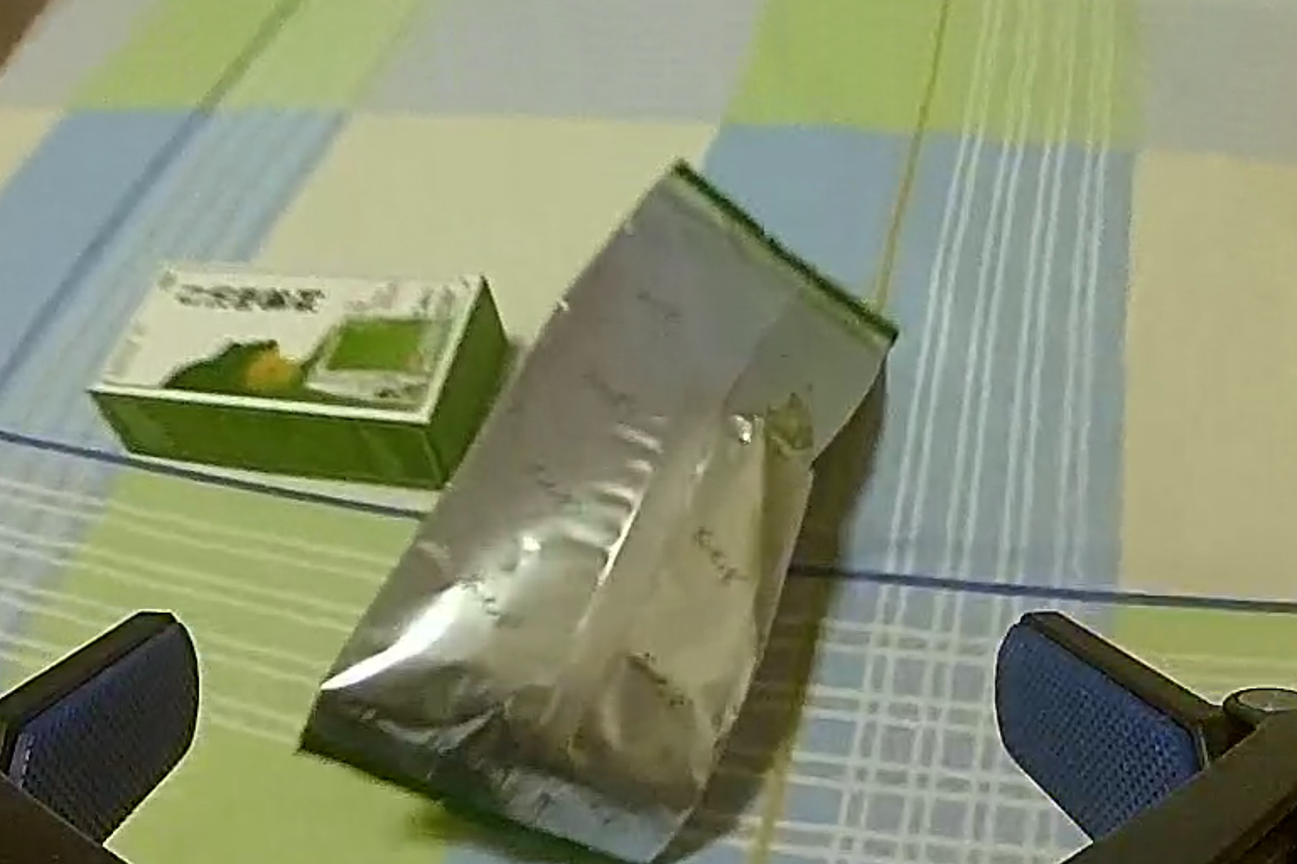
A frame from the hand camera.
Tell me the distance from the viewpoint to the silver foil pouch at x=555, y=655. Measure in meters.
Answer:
0.261m.
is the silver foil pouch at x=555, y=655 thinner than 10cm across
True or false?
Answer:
True.
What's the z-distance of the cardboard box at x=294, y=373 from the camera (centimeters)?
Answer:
34.8cm.
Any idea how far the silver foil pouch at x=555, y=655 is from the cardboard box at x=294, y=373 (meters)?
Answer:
0.128m.
